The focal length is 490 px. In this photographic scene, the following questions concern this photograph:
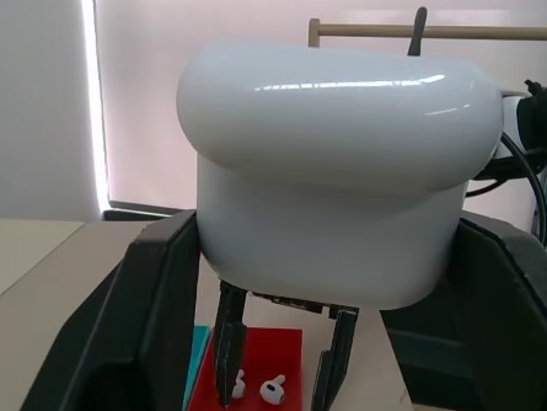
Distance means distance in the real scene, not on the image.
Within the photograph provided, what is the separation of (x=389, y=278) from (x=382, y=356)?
0.314m

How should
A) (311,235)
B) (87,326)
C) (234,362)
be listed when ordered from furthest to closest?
(234,362) > (311,235) > (87,326)

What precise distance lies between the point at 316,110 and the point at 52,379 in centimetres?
5.2

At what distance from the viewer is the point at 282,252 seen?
0.094m

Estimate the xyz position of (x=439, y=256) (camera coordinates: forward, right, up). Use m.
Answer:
(0.092, 0.031, -0.010)

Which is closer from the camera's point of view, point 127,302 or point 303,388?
point 127,302

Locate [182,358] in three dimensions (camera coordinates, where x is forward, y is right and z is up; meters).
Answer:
(0.082, -0.015, -0.026)

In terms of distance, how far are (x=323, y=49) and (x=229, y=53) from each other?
0.016 meters

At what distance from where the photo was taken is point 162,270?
76 millimetres

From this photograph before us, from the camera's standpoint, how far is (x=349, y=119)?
73 mm

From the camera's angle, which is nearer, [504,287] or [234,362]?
[504,287]

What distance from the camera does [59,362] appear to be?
63 mm

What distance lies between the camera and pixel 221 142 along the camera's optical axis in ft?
0.257

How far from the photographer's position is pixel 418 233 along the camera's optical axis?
0.288ft

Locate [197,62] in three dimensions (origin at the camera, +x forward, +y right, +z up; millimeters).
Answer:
(81, -13, 24)

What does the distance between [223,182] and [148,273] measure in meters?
0.023

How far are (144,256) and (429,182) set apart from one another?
0.155ft

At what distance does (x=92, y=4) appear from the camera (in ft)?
3.818

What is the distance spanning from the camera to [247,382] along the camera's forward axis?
358 mm

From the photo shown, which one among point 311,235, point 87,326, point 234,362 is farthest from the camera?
point 234,362

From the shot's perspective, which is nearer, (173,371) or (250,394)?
(173,371)

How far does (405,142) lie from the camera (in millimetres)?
73
